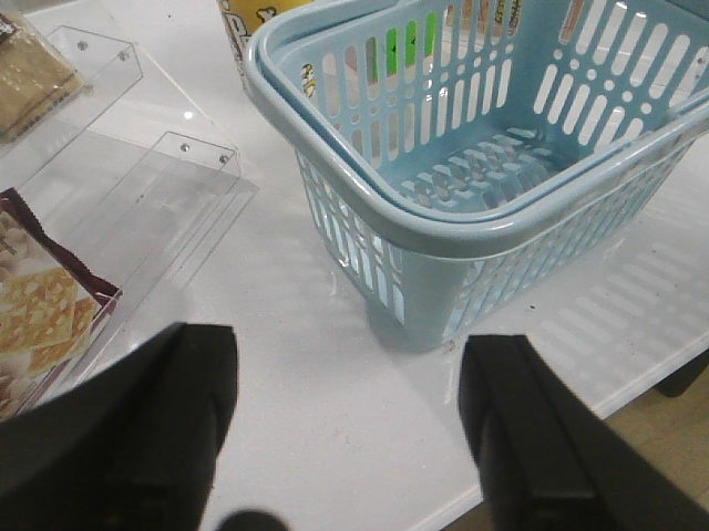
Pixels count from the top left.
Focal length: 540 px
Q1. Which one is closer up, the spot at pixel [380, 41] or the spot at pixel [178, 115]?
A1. spot at pixel [380, 41]

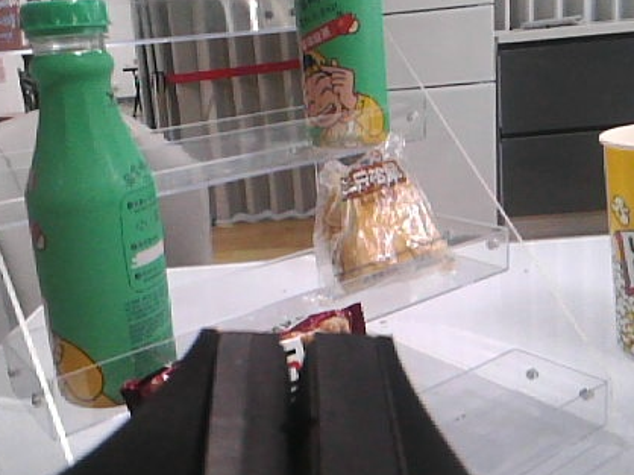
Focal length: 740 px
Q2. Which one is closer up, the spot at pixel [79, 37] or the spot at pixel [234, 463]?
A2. spot at pixel [234, 463]

